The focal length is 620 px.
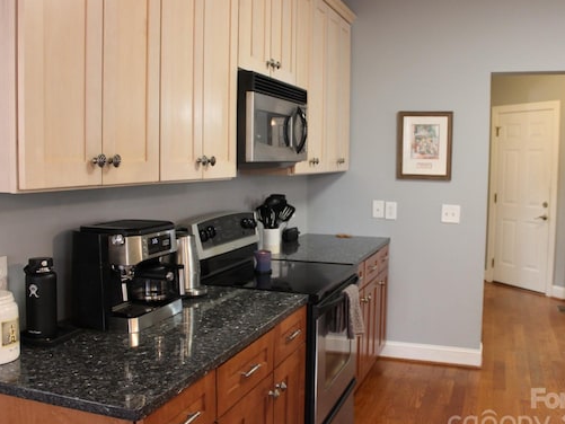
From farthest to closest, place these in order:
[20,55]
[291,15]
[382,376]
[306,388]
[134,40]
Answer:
1. [382,376]
2. [291,15]
3. [306,388]
4. [134,40]
5. [20,55]

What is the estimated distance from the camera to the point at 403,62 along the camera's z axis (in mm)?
4236

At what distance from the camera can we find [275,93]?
2.83 metres

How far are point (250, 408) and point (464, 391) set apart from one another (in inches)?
87.2

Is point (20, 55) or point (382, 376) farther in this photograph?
point (382, 376)

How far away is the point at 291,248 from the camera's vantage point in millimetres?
3806

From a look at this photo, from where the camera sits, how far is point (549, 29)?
13.0 feet

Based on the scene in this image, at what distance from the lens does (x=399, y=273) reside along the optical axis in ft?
14.3

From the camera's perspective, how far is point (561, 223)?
6384 millimetres

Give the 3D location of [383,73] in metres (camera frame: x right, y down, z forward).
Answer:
(0.71, -0.96, 4.28)

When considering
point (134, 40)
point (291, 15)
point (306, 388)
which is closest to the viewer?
point (134, 40)

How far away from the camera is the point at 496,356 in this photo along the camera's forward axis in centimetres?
446

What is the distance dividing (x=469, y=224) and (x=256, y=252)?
1849mm

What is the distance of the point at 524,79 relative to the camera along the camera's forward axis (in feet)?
21.9

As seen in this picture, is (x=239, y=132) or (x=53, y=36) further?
(x=239, y=132)

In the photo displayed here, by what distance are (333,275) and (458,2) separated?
2.26 meters

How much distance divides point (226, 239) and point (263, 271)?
0.77 feet

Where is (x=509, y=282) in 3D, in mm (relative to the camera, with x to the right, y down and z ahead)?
(2559, 796, 6931)

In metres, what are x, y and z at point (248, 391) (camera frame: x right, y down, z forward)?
(-0.11, 0.58, 1.99)

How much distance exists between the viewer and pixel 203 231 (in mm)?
2778

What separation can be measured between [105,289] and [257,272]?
1.13m

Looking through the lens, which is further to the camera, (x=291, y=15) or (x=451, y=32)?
(x=451, y=32)

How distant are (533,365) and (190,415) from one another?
336cm
